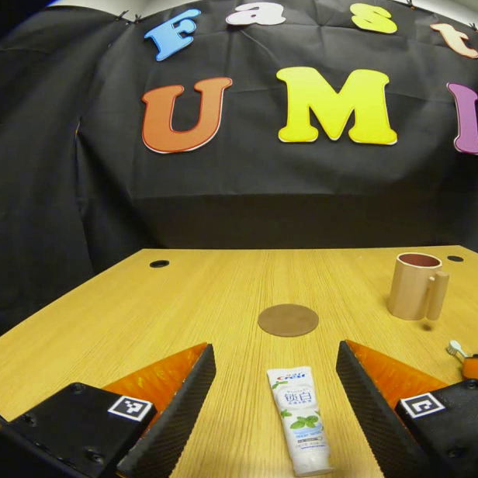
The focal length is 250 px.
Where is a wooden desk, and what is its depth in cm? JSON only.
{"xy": [188, 303], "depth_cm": 39.6}
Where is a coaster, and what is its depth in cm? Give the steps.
Position in the image: (288, 320)
Opposite edges: (257, 320), (318, 320)
Apparent size = 318 − 257 = 61 px
Real size ≈ 9.1 cm
Distance = focal length × real size / apparent size = 250 × 9.1 / 61 = 37.3 cm
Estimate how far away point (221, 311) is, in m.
0.374
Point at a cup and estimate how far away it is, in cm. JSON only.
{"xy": [417, 286], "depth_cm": 31.0}
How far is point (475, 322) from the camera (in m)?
0.286
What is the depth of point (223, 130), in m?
0.618
